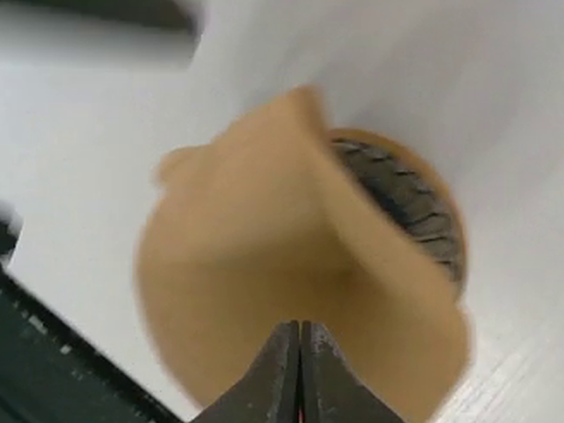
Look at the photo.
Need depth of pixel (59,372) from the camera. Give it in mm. 442 mm.
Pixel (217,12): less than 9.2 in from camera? No.
